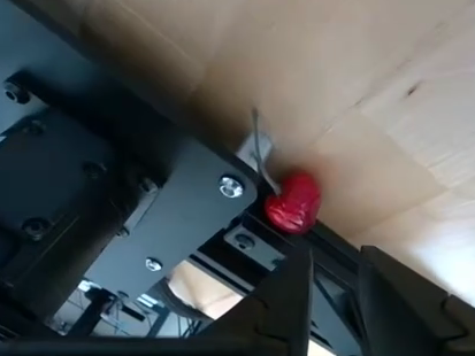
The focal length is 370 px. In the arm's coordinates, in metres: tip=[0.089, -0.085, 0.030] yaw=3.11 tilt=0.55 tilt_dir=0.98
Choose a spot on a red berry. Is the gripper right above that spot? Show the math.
Red berry: pixel (293, 202)
Spot straight below the gripper: (356, 159)
Error right in the image: about -0.020 m
Error up in the image: about -0.018 m
Image right, in the arm's axes = (cos(yaw), sin(yaw)) = (cos(3.11), sin(3.11)) = (-1.000, 0.032)
Image up, in the arm's axes = (-sin(yaw), cos(yaw)) = (-0.032, -1.000)
Move = error right * image right + error up * image up = -0.020 * (-1.000, 0.032) + (-0.018) * (-0.032, -1.000) = (0.021, 0.017) m
Target = tip + move = (0.089, -0.085) + (0.021, 0.017) = (0.110, -0.068) m
Distance to move = sqrt(0.021^2 + 0.017^2) = 0.027 m
Lined up (within 0.02 m)? 0.027 >= 0.02, so no
